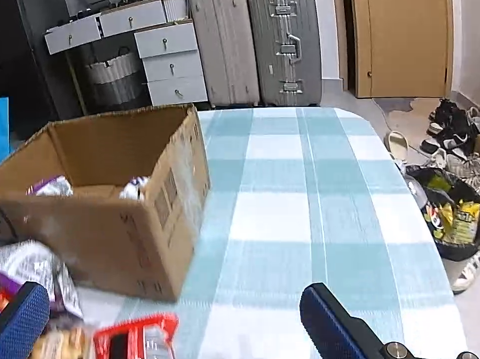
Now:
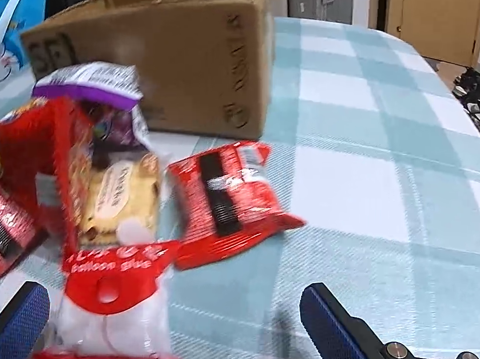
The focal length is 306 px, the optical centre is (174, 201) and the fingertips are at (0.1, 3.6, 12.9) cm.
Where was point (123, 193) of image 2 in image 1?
out of view
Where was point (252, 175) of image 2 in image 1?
out of view
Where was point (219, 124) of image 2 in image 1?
[139, 290]
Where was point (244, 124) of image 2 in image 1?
[160, 290]
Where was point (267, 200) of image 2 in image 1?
out of view
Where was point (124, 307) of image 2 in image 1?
out of view
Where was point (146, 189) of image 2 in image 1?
out of view
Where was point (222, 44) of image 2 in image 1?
[124, 234]
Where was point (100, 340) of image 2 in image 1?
out of view
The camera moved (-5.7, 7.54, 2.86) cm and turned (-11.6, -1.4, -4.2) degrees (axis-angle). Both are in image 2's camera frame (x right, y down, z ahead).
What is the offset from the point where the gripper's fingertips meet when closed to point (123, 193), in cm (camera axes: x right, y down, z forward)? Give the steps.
Same point in image 1: out of view, so can't triangulate
Estimated depth ≈ 17.4 cm
Right of the camera = (x - centre x) × depth / focal length = (123 - 174) × 17.4 / 306 = -2.9 cm
Down from the camera = (y - centre y) × depth / focal length = (193 - 201) × 17.4 / 306 = -0.5 cm
Offset = (right, down, depth) - fingertips = (-2.9, -0.5, 17.4) - (0.1, 3.6, 12.9) = (-3.0, -4.1, 4.5) cm
If I closed now, would that point be between the fingertips? no
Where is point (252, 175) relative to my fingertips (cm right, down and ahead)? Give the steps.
Same point in image 1: out of view, so can't triangulate
Estimated depth ≈ 15.9 cm
Right of the camera ≈ 4.2 cm
Down from the camera ≈ -1.4 cm
Offset = (right, down, depth) - fingertips = (4.2, -1.4, 15.9) - (0.1, 3.6, 12.9) = (4.1, -5.0, 3.0) cm
If I closed now, would that point be between the fingertips? no
